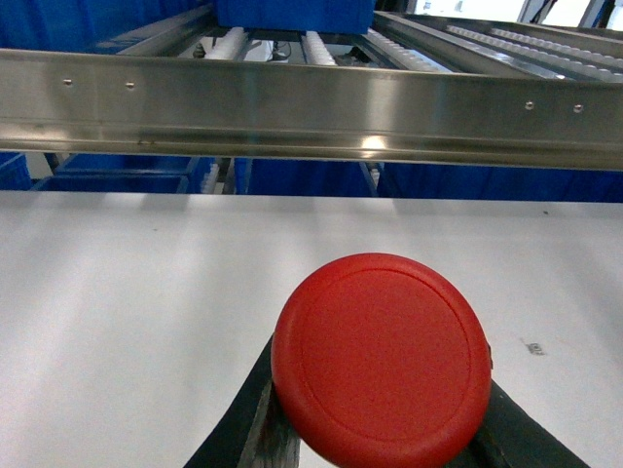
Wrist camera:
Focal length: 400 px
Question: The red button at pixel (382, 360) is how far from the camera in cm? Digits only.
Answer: 6.5

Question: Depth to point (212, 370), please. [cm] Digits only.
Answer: 33.2

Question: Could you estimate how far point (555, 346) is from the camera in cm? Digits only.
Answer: 37.8

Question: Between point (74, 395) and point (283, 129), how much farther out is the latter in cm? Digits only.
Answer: 8.9

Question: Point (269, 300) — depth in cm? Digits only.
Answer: 38.8

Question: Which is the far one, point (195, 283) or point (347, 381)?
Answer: point (195, 283)

